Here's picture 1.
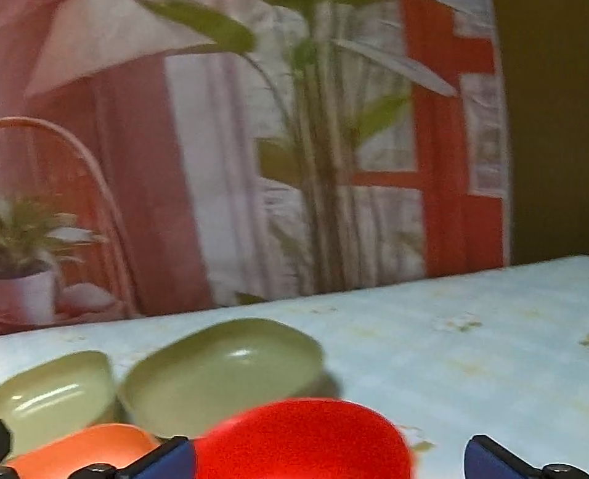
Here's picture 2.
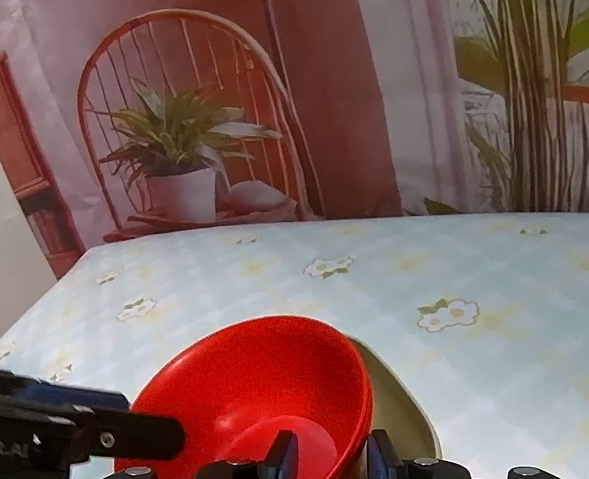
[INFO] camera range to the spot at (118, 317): 45.9 centimeters
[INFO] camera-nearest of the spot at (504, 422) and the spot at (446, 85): the spot at (504, 422)
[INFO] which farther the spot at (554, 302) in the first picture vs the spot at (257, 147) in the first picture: the spot at (257, 147) in the first picture
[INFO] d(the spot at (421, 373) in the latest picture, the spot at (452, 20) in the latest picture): 37.6 centimeters
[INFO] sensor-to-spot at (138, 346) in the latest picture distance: 39.8 centimeters
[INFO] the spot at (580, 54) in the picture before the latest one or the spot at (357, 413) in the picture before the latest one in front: the spot at (357, 413) in the picture before the latest one
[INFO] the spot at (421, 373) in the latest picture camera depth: 27.2 centimeters
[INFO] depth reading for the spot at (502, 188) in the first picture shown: 52.1 centimeters
